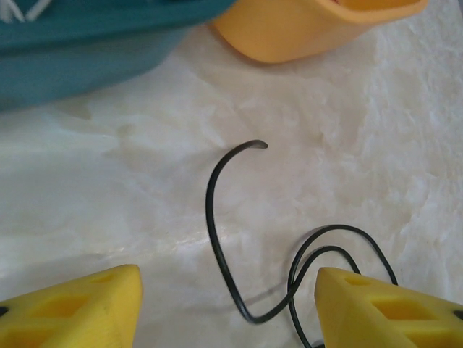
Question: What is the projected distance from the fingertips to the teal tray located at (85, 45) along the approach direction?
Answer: 0.9 centimetres in the pointing direction.

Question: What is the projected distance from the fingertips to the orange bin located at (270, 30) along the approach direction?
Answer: 9.4 centimetres in the pointing direction.

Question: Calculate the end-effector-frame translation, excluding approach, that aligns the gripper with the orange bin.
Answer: Adjust 2.1 centimetres right and 7.5 centimetres up.

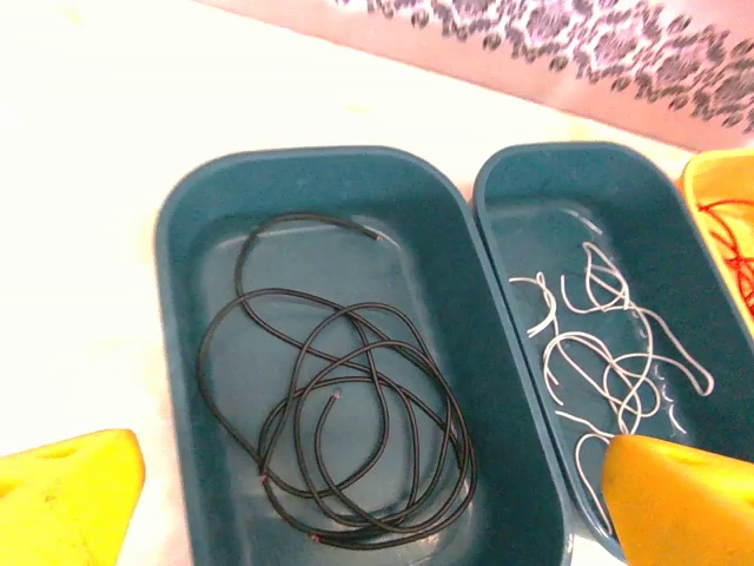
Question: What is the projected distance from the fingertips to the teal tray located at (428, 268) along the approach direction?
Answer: 20.3 centimetres in the pointing direction.

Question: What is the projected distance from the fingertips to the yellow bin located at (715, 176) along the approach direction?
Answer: 30.5 centimetres in the pointing direction.

